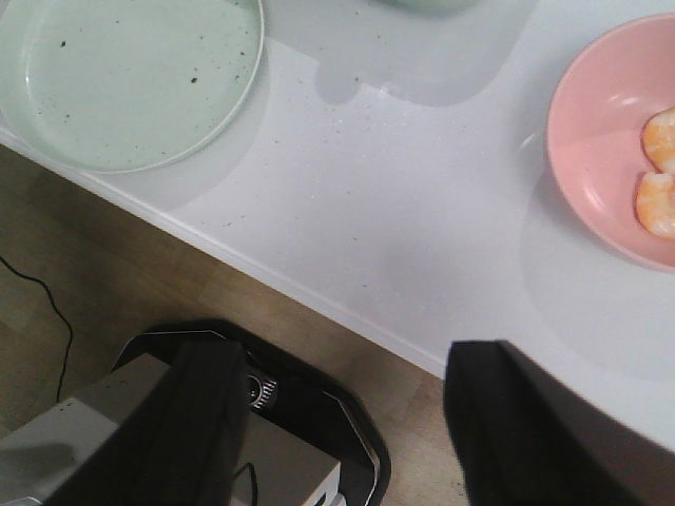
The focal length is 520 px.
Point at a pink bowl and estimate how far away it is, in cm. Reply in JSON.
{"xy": [619, 81], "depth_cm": 29.3}
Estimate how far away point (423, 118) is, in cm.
33.2
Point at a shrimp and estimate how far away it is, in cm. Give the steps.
Pixel: (659, 129)
Opposite edges: (658, 113), (658, 169)
Size in the image = 169 - 113 = 56 px
Actual size ≈ 3.3 cm
Distance from the camera = focal length × actual size / size in the image = 520 × 3.3 / 56 = 30.6 cm
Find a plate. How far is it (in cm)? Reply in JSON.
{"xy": [124, 84], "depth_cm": 35.4}
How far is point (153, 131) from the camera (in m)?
0.344
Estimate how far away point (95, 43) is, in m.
0.363
